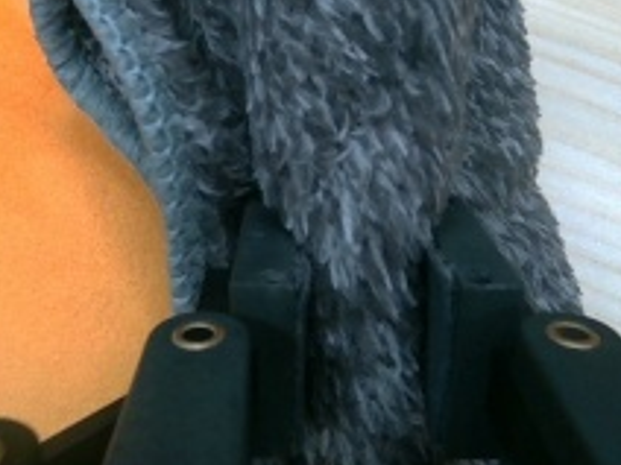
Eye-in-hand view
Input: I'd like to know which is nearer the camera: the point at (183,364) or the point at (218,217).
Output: point at (183,364)
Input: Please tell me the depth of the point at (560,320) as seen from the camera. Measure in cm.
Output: 7.4
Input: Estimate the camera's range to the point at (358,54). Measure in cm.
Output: 7.5
